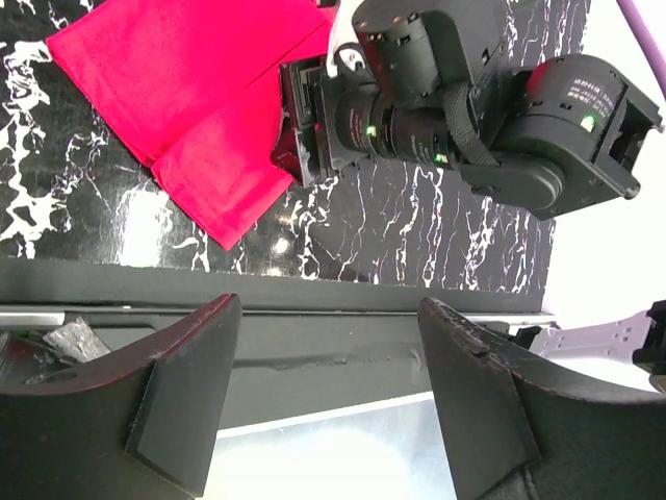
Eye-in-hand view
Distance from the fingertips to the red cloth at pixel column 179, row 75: 297 mm.
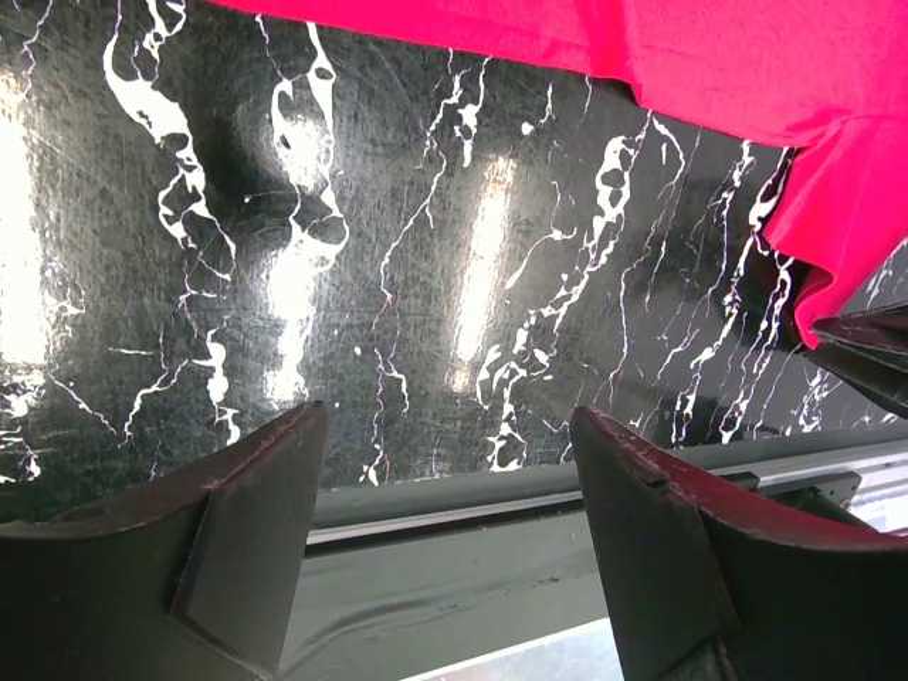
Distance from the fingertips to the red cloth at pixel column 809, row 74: 325 mm.
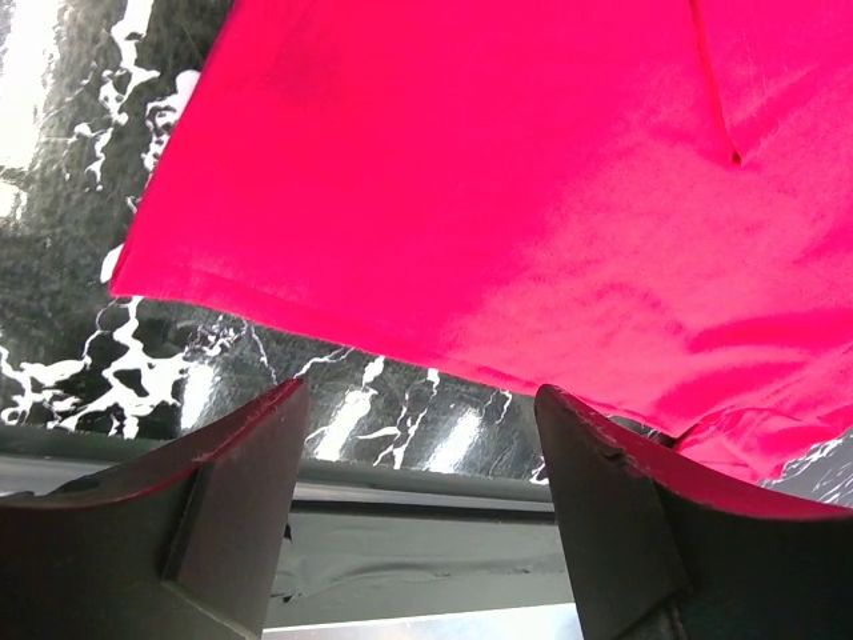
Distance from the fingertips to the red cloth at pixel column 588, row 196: 129 mm.
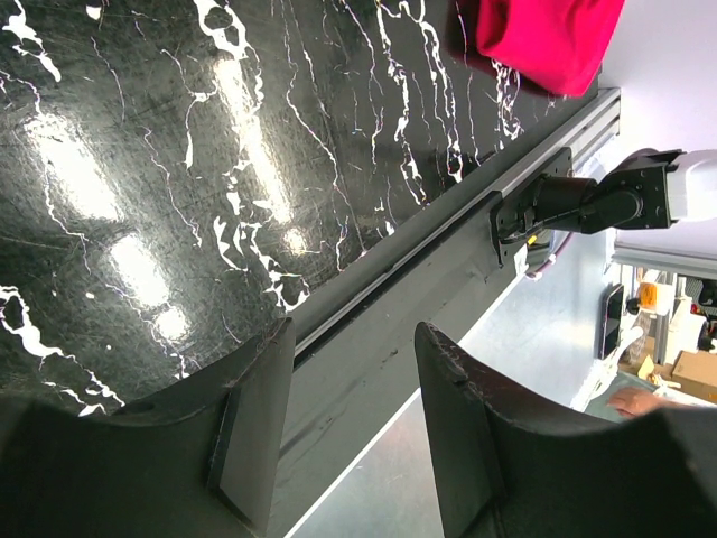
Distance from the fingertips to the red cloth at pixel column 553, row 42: 422 mm.
